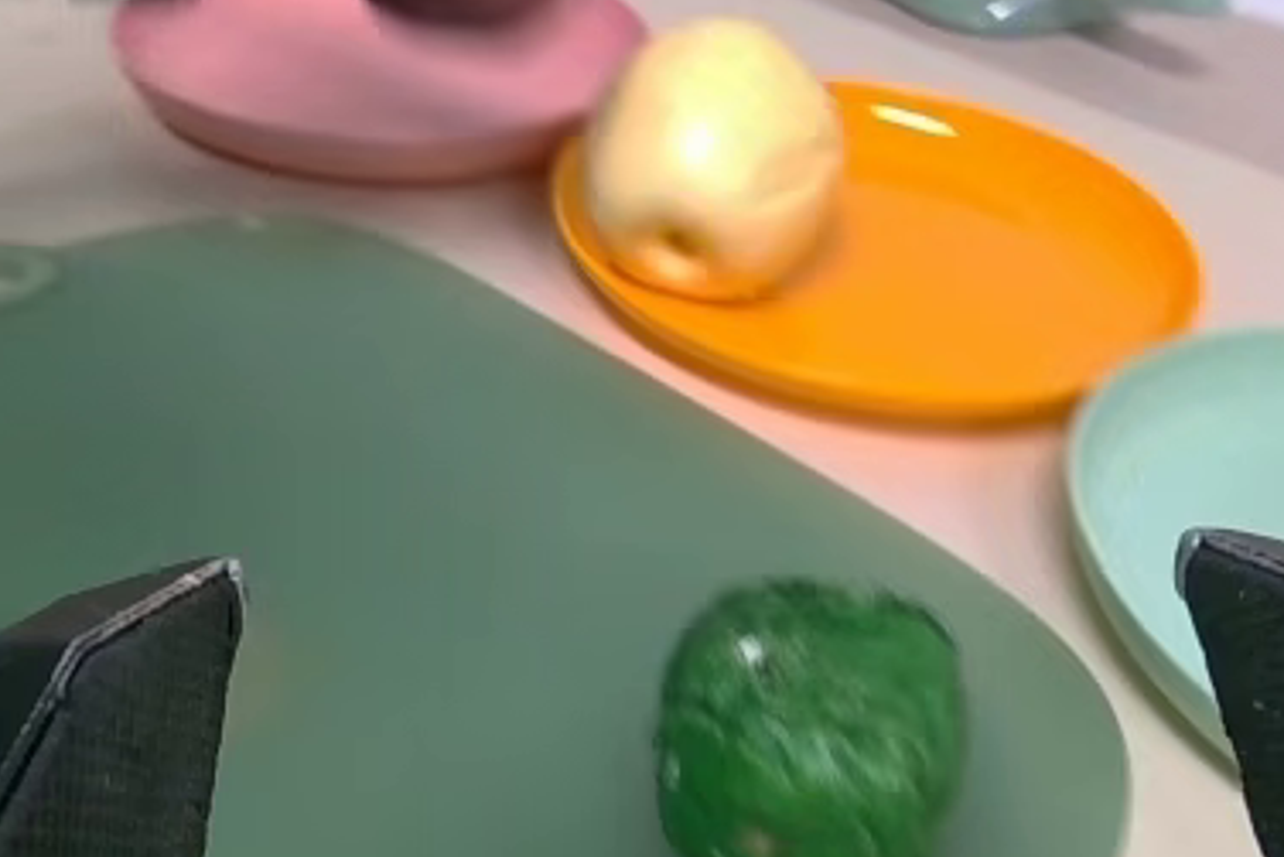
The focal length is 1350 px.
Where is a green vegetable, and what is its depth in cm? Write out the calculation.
Location: (807, 742)
Edges: (657, 728), (961, 773)
Size in the image = √((961 − 657)² + (773 − 728)²) = 307 px
Real size ≈ 4.9 cm
Distance = focal length × real size ÷ size in the image = 1350 × 4.9 ÷ 307 = 21.5 cm
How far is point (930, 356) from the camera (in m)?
0.378
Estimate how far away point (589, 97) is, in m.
0.474
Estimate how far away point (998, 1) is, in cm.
61.7
